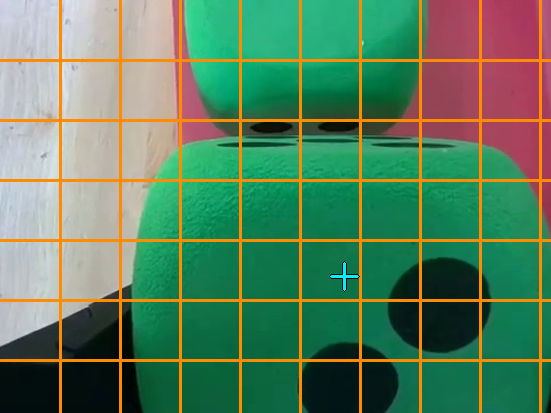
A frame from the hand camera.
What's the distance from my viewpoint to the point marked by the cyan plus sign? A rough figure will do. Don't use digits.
sixty-two millimetres
